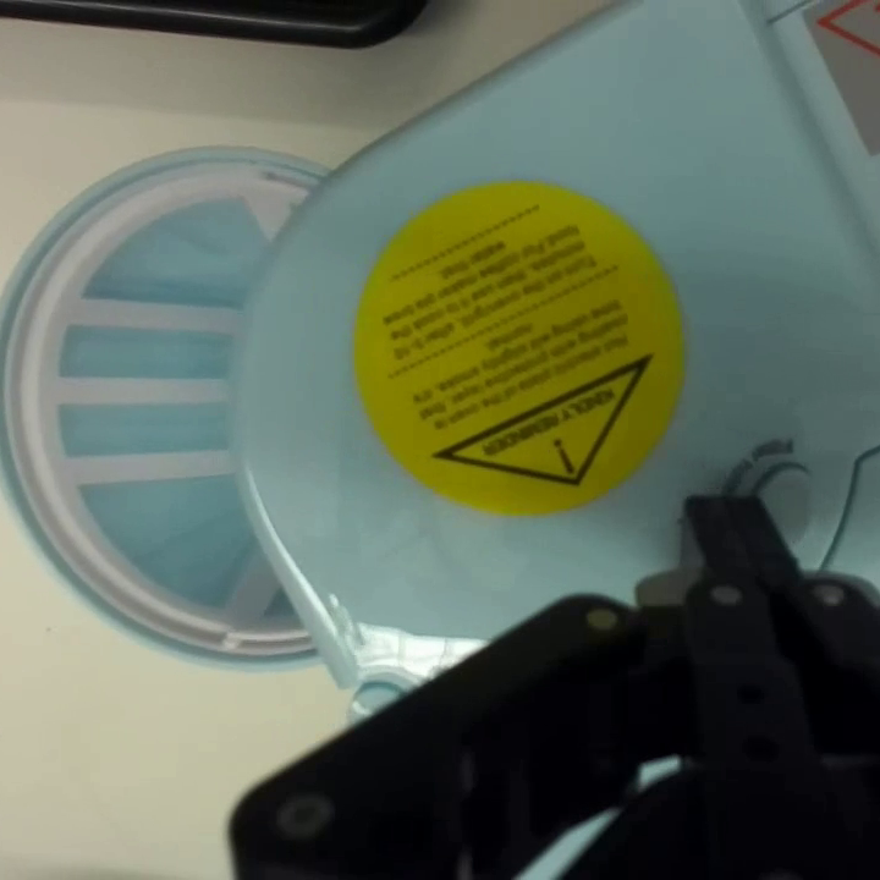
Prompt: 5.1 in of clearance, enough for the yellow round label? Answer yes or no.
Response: Yes

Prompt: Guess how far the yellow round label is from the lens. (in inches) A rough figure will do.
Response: The camera's distance to the yellow round label comes out to 7 in.

